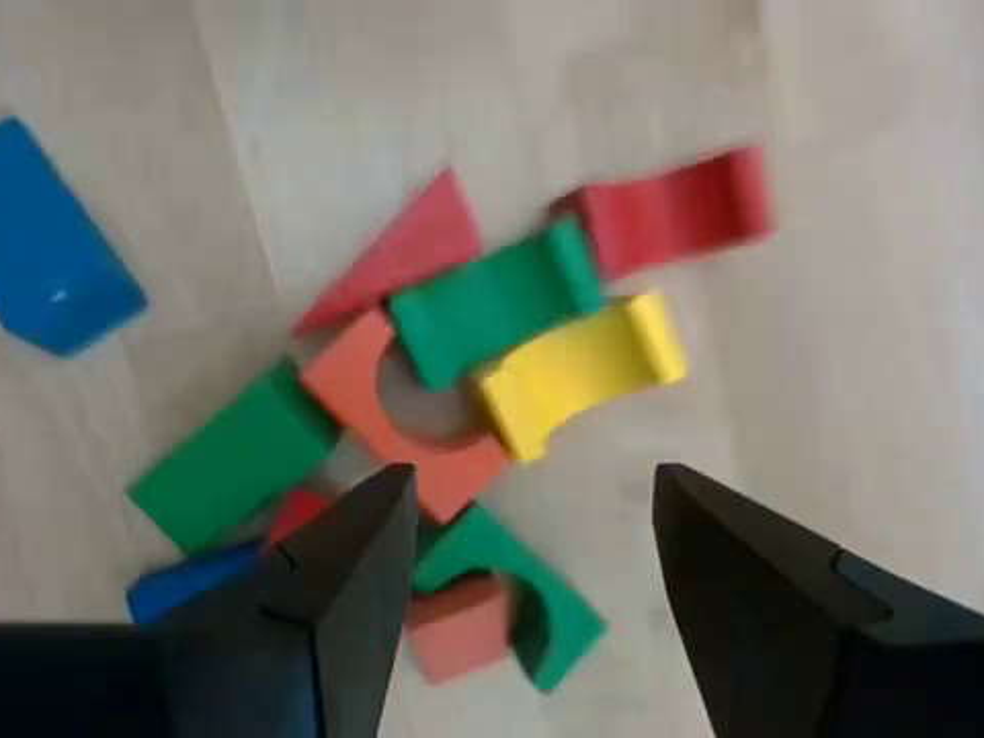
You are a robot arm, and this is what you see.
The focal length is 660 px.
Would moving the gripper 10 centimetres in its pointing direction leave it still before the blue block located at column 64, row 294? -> no
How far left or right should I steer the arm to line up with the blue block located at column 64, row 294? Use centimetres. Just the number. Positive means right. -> -12.0
